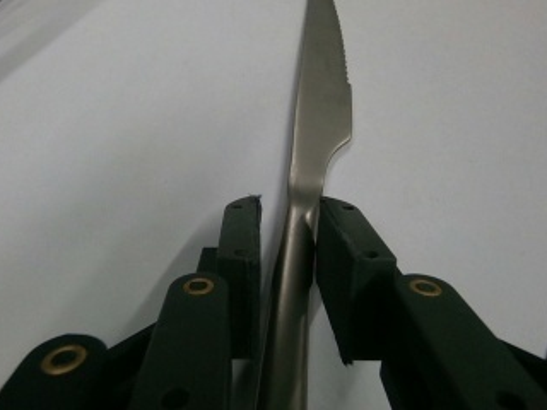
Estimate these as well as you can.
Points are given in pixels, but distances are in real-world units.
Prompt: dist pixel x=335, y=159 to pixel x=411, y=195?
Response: About 30 mm.

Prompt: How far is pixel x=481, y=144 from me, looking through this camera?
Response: It's roughly 146 mm from the lens.

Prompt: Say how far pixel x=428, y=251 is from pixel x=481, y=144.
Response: roughly 53 mm

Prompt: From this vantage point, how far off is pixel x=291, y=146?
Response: 130 mm or so.

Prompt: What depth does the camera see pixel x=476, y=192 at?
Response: Its depth is about 137 mm.

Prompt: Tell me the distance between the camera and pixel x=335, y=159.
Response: Roughly 129 mm.

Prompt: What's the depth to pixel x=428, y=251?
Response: Around 125 mm.

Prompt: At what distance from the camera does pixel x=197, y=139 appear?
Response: About 130 mm from the camera.

